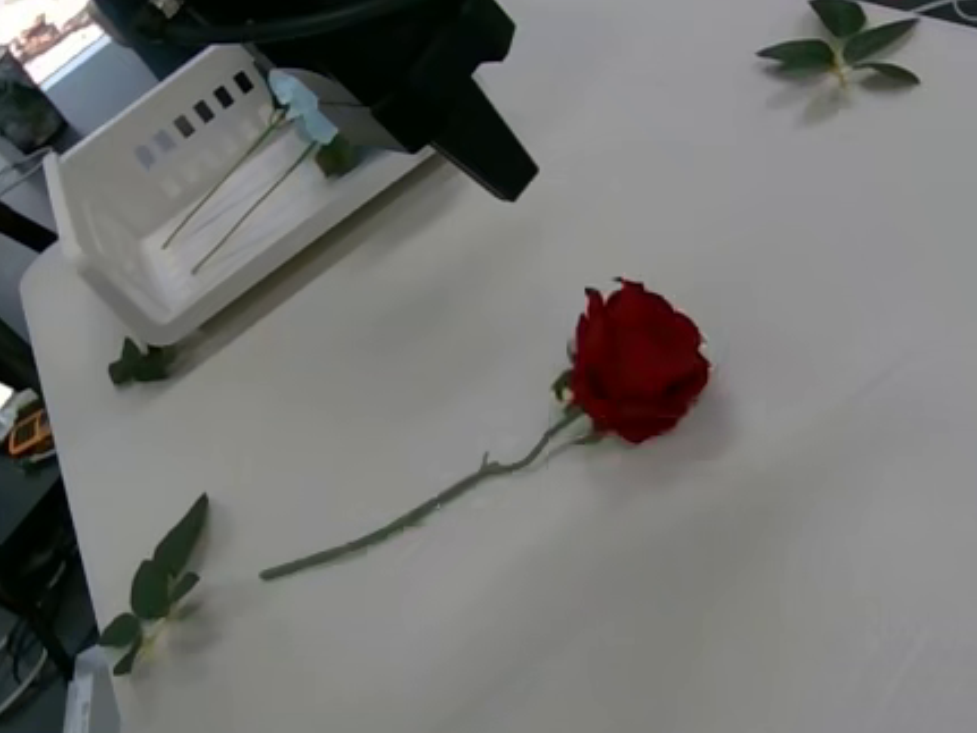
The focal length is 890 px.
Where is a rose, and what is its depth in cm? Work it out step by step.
Location: (631, 364)
Endpoints: (619, 434), (660, 295)
Size in the image = sqrt((660 - 619)^2 + (434 - 295)^2) = 145 px
Real size ≈ 8.0 cm
Distance = focal length * real size / size in the image = 890 * 8.0 / 145 = 49.1 cm
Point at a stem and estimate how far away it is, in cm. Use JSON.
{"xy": [488, 468], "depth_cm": 54.7}
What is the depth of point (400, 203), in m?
0.774
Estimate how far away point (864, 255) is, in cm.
52.0
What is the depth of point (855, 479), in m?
0.439
